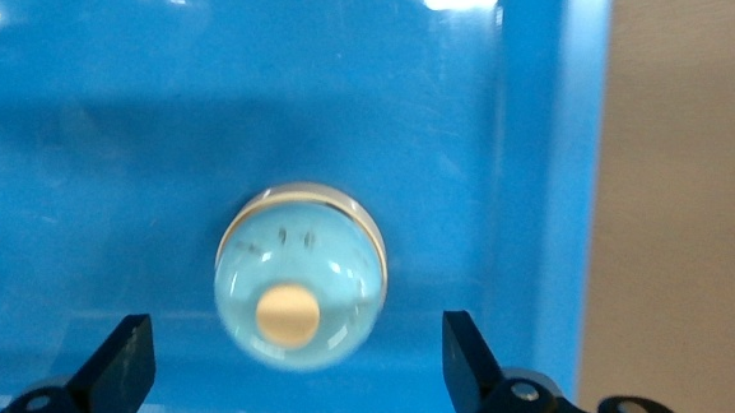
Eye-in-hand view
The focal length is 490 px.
Would you say the end effector should go up or down, in its camera view, to point directly at the blue bell? Answer in a sentence.
Answer: The answer is up.
